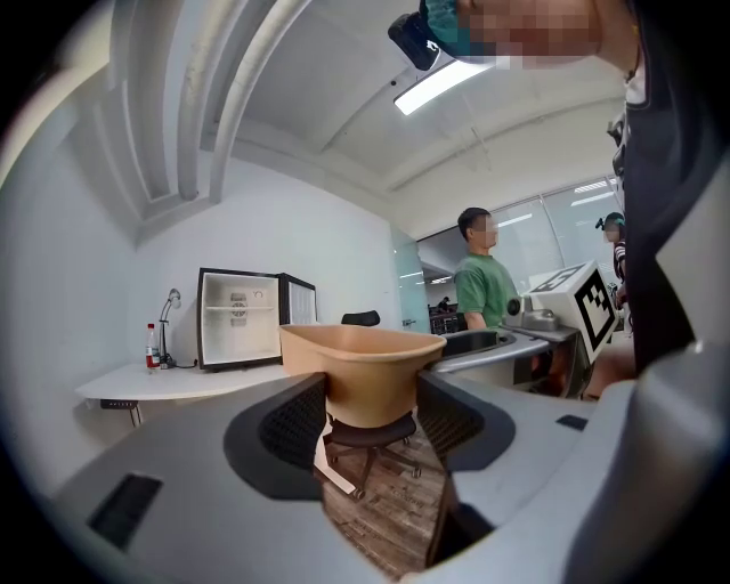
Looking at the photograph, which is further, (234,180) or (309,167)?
(309,167)

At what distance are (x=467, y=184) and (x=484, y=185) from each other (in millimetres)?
260

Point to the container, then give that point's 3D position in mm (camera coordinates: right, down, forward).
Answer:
(362, 368), at (-4, 47, 100)

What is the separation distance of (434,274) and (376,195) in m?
1.820

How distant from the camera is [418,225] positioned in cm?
273.2

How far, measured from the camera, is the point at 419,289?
264.8 centimetres

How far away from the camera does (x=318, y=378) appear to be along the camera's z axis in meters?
0.101

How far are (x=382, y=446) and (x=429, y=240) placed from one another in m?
2.819

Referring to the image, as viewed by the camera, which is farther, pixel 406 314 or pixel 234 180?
pixel 406 314

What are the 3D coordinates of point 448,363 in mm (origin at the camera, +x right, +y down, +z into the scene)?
(60, 53, 116)

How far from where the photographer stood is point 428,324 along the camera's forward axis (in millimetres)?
2684

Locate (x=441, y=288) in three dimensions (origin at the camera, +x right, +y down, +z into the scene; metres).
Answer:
(1.535, -0.092, 3.405)

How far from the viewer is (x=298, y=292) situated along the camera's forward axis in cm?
100.4

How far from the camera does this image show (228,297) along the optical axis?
84.4 cm

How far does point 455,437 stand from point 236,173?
71.48 inches

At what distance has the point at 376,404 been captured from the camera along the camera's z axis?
104mm

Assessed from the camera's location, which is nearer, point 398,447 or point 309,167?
point 398,447

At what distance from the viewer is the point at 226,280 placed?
749 millimetres
